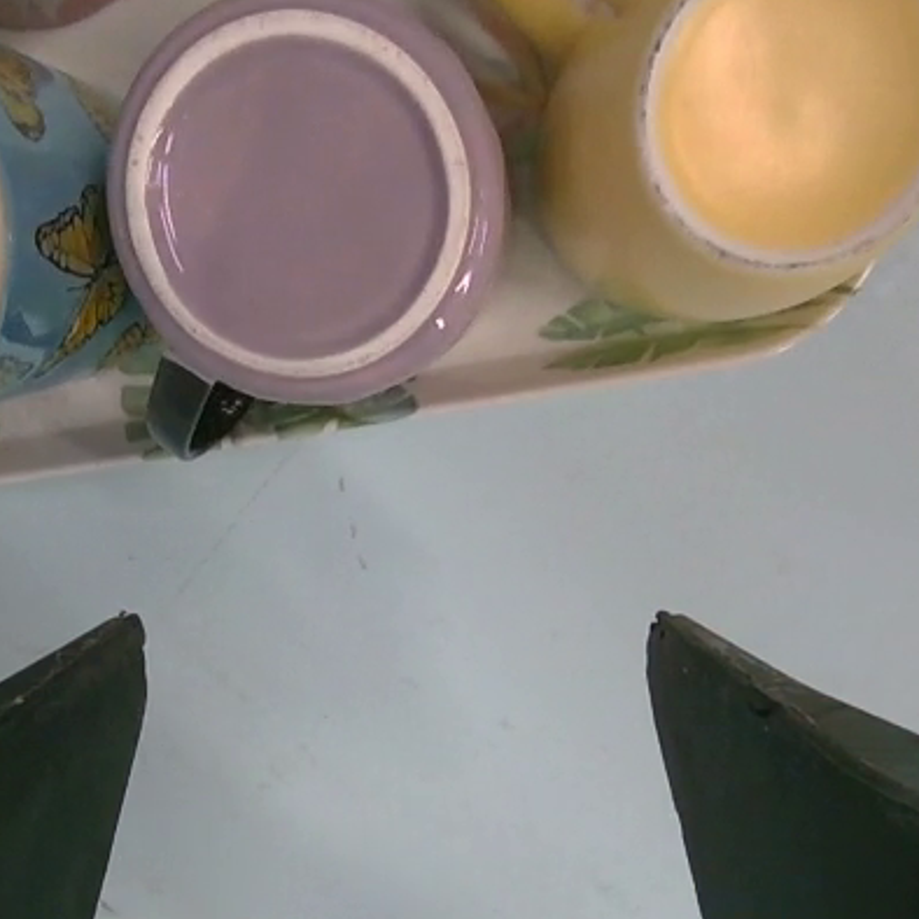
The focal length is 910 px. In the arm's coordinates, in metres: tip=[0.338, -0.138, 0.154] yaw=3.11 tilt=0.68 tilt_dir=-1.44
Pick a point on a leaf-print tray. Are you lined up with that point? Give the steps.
Leaf-print tray: pixel (542, 339)
Spot straight below the gripper: (459, 490)
Gap right in the image ≈ 0.025 m
Gap up in the image ≈ 0.047 m
Image right, in the arm's axes = (cos(yaw), sin(yaw)) = (cos(3.11), sin(3.11)) = (-1.000, 0.032)
Image up, in the arm's axes = (-sin(yaw), cos(yaw)) = (-0.032, -1.000)
Move = gap right × image right + gap up × image up = 0.025 × (-1.000, 0.032) + 0.047 × (-0.032, -1.000) = (-0.027, -0.046) m
Goal = tip + move = (0.338, -0.138) + (-0.027, -0.046) = (0.311, -0.184) m
Length of the move = √((-0.027)² + (-0.046)²) = 0.053 m
Lined up (within 0.02 m)? 0.053 ≥ 0.02, so no
